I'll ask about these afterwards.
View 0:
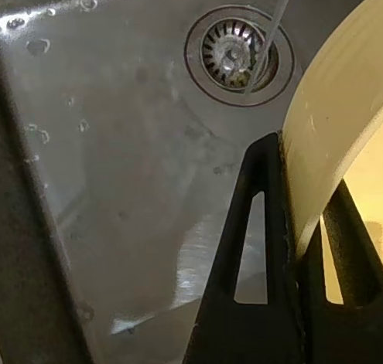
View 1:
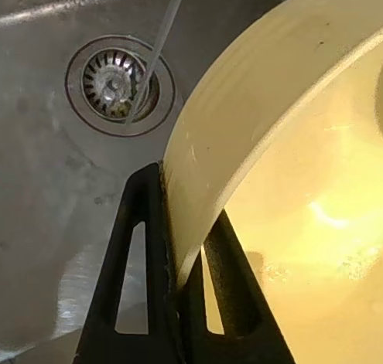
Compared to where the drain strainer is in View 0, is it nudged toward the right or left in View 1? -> Left
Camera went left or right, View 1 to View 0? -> Left
